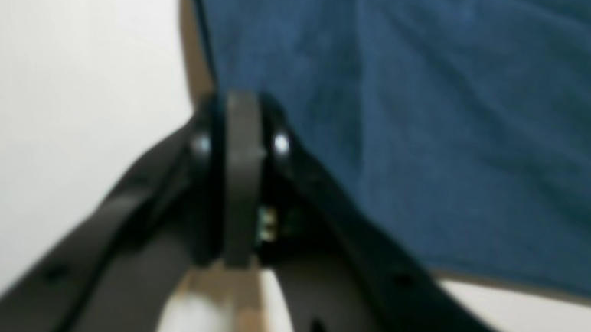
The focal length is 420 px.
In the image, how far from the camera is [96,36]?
99mm

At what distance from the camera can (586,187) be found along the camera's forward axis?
0.140 metres

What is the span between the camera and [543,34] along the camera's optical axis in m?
0.139

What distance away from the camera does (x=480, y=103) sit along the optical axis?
13.5 cm

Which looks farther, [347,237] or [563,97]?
[563,97]

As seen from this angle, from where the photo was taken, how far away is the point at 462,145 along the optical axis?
0.136 m

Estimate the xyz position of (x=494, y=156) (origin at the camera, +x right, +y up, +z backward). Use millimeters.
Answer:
(59, 3, -137)

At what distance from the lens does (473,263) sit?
135mm

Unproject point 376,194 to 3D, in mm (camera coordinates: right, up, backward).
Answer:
(23, -8, -131)

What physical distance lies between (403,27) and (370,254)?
8.4 centimetres

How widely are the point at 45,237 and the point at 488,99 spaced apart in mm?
133

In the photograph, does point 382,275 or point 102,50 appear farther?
point 102,50

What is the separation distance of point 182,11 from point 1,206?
0.070 m

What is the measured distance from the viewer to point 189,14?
0.345 feet

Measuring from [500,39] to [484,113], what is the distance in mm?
23

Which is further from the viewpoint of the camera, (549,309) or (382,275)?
(549,309)

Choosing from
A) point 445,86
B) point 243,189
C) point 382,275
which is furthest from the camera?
point 445,86

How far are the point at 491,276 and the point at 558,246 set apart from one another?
23 mm

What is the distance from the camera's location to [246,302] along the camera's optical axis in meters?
0.118

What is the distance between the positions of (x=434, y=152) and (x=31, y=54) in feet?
0.387

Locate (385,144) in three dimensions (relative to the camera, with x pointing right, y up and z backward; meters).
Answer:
(0.026, 0.007, -0.131)

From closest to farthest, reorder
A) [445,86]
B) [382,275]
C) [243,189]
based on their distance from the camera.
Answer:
[382,275] < [243,189] < [445,86]

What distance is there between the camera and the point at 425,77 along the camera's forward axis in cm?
13.2
